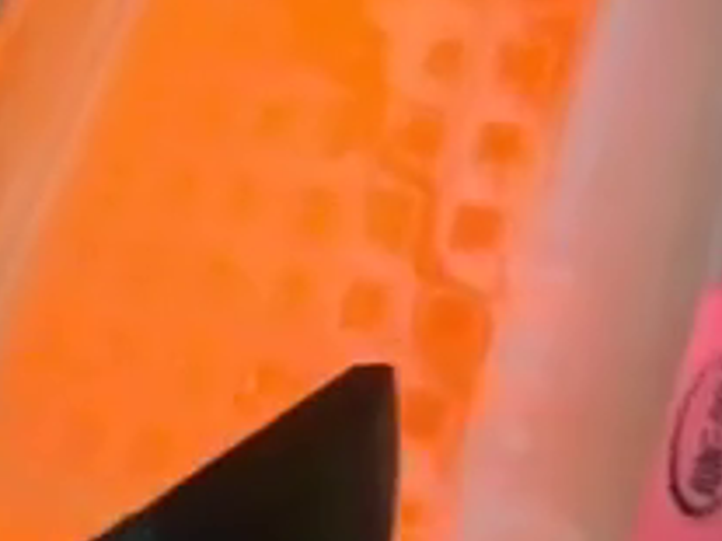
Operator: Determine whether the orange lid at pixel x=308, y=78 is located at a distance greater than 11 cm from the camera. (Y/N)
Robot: Y
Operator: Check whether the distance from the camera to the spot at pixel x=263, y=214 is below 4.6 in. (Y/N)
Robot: N
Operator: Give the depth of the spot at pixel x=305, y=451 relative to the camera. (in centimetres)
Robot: 8.5 cm
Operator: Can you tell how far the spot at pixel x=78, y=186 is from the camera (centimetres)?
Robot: 24.8 cm
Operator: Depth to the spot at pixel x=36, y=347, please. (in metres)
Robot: 0.239 m
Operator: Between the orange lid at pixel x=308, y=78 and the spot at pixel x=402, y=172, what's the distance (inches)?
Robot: 1.4 in
